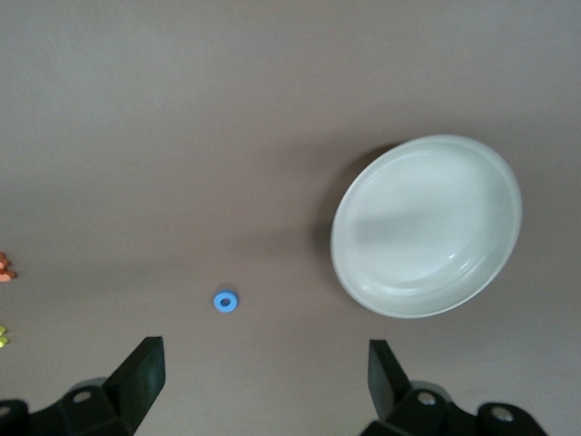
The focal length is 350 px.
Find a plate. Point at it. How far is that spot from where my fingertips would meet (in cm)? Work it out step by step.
Where the fingertips would meet: pixel (269, 347), depth ~ 16.4 cm
Plate: pixel (427, 222), depth ~ 37.6 cm
Forward = object depth - fingertip depth = 37.6 - 16.4 = 21.2 cm
Right of the fingertips ~ 15.5 cm
Down from the fingertips ~ -5.6 cm
Straight-line distance = sqrt(forward**2 + right**2 + down**2) = sqrt(21.2**2 + 15.5**2 + (-5.6)**2) = 26.9 cm
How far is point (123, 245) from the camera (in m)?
0.37
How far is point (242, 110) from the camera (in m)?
0.33
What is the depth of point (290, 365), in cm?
43.3
